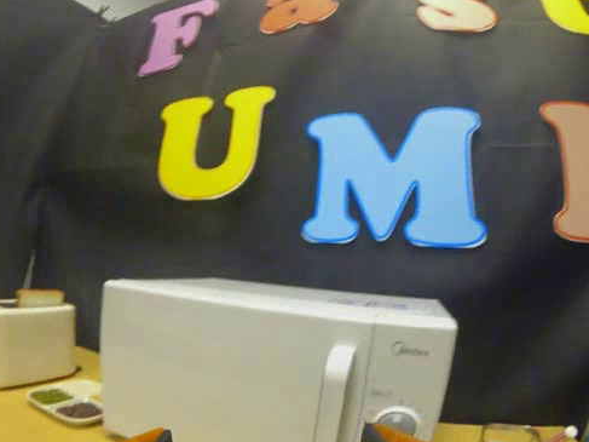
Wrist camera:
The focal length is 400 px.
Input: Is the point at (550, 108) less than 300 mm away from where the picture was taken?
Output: no
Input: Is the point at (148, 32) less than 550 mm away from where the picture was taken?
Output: no
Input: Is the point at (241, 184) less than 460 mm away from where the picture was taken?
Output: no
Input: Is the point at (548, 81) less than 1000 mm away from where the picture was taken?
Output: yes
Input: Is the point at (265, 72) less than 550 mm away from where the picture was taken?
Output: no
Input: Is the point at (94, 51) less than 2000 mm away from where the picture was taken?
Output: yes
